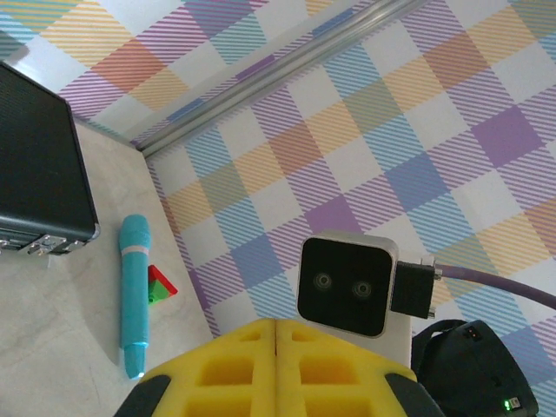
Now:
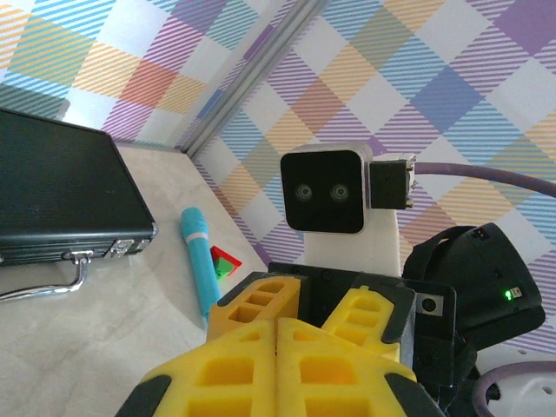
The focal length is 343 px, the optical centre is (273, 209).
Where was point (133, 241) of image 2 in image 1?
[64, 241]
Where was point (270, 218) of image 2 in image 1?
[214, 247]
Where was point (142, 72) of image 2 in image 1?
[127, 51]
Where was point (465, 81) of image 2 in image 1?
[436, 170]
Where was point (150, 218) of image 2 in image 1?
[94, 218]
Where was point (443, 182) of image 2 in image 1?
hidden
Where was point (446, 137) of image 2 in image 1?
[408, 216]
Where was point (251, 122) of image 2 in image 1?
[222, 143]
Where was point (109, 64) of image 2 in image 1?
[95, 29]
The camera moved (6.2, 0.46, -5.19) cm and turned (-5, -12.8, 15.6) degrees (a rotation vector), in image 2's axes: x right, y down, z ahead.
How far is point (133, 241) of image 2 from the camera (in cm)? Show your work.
Same point in image 1: (64, 241)
Lens distortion: small
With the camera's turn undone = (64, 241) rotated by (5, 12.8, -15.6) degrees = (169, 249)
Shift in x = 169 - 133 = 36 px
Pixels from centre = 169 - 273 = -104 px
Depth = (focal length × move right - pixels from centre × move ahead) / shift = (343 × 6.2 - (-104) × (-5.19)) / 36 = (2126.6 - 539.76) / 36 = 1586.84 / 36 = 44.1 cm
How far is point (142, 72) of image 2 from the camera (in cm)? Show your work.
Same point in image 1: (127, 51)
Lens distortion: small
With the camera's turn undone = (127, 51) rotated by (5, 12.8, -15.6) degrees = (168, 62)
Shift in x = 168 - 142 = 26 px
Pixels from centre = 168 - 273 = -105 px
Depth = (focal length × move right - pixels from centre × move ahead) / shift = (343 × 6.2 - (-105) × (-5.19)) / 26 = (2126.6 - 544.95) / 26 = 1581.65 / 26 = 60.8 cm
